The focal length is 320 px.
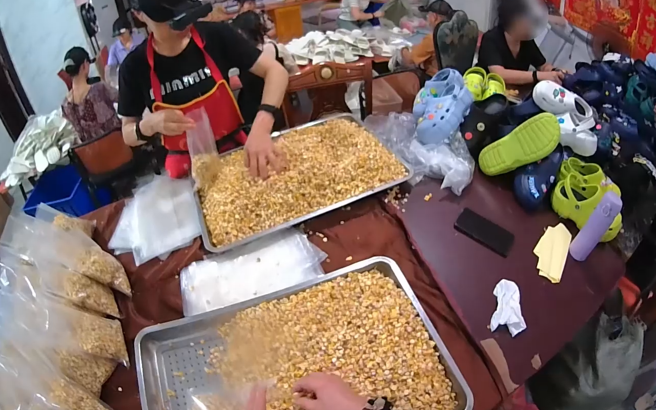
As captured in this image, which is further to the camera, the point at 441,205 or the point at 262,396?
the point at 441,205

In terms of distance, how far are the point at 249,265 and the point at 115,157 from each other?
1675 mm

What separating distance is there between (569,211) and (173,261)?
1.130m

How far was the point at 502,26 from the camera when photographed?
1.469m

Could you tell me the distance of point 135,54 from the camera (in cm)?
71.0

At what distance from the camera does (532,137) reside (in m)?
0.772

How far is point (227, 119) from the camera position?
0.907m

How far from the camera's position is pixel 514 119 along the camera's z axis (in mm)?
963

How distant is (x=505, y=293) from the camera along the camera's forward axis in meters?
0.620

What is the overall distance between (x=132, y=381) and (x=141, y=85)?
779mm

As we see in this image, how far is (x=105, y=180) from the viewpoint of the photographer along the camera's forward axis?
2.014 metres

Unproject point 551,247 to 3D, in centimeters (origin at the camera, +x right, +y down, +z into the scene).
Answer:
(61.0, 11.5, 69.9)

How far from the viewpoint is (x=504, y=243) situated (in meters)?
0.733

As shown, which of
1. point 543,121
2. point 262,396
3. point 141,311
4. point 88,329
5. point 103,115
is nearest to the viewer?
point 262,396

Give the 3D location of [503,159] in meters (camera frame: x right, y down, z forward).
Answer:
(0.536, -0.138, 0.852)

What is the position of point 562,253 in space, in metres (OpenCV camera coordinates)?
(0.644, 0.132, 0.682)

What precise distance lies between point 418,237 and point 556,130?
544 mm

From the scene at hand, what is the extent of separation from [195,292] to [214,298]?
0.173 feet

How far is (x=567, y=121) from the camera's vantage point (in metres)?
0.826

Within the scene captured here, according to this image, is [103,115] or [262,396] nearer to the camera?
[262,396]

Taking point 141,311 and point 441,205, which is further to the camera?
point 441,205

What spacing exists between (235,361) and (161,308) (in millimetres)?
241

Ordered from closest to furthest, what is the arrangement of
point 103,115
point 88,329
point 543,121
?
point 88,329 < point 543,121 < point 103,115
